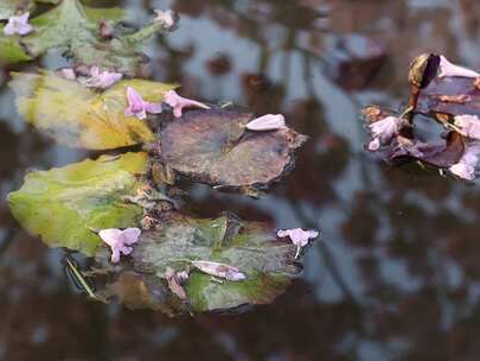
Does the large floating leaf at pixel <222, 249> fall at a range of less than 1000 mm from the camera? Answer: Yes
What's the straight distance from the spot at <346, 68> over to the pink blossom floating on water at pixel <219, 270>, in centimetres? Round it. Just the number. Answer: 20
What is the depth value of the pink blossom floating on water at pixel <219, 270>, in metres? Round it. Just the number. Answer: 0.55
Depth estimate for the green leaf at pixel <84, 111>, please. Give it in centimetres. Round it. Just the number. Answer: 65
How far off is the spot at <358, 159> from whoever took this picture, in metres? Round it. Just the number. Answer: 0.63
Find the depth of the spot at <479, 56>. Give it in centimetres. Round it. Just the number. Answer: 71
